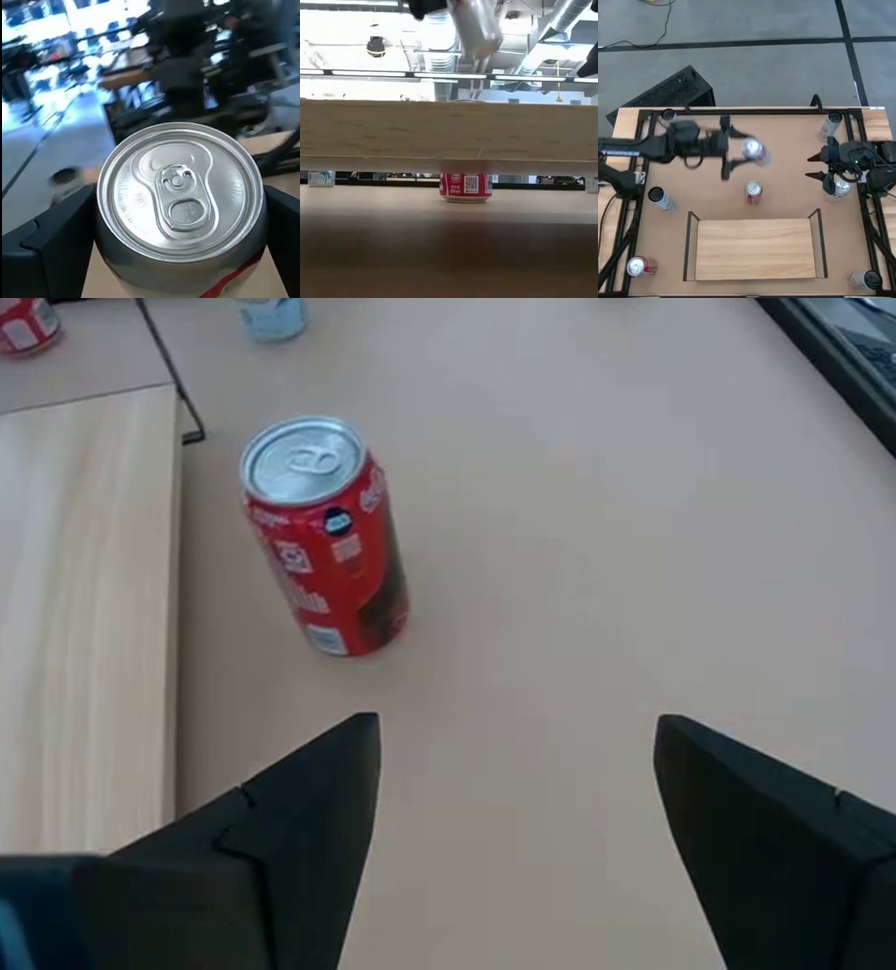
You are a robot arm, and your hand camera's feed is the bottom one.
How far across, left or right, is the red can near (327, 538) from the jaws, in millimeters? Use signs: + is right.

-67

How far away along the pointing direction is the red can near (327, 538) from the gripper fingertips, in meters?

0.16

